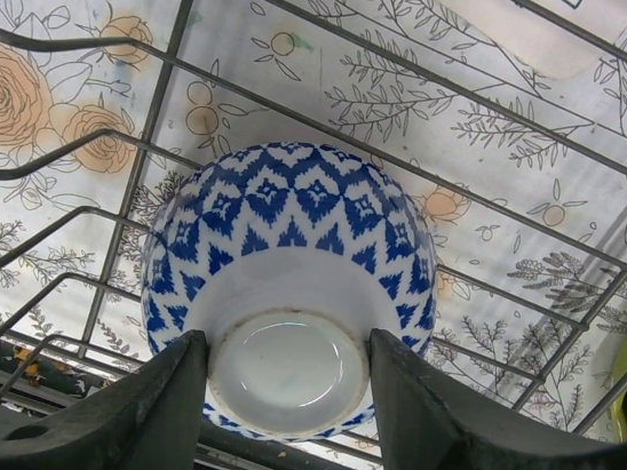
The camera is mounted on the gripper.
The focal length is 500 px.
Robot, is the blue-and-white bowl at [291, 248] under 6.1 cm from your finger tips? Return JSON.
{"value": true}
